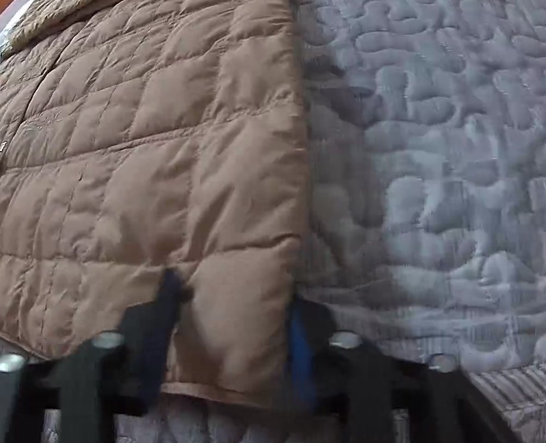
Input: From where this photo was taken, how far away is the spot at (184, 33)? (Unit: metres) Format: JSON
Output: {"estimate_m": 0.178}
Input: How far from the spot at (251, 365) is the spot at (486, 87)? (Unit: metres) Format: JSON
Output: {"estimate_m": 0.159}
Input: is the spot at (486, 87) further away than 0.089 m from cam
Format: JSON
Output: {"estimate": true}
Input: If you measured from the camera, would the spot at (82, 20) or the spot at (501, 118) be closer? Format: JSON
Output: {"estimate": "spot at (501, 118)"}
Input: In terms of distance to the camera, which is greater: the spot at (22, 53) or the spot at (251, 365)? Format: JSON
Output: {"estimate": "spot at (22, 53)"}
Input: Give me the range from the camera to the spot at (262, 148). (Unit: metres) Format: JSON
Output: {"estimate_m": 0.119}
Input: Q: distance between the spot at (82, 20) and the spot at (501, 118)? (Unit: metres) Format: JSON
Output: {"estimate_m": 0.377}
